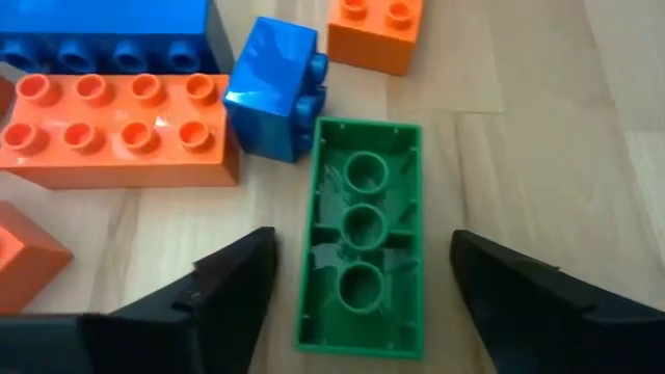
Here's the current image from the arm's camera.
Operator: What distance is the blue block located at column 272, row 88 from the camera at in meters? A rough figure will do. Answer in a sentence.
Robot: The camera is 0.09 m from the blue block located at column 272, row 88.
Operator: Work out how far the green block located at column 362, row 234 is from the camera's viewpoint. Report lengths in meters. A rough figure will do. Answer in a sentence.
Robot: It's about 0.09 m away.
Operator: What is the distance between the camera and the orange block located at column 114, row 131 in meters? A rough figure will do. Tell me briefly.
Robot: Somewhere near 0.09 m.
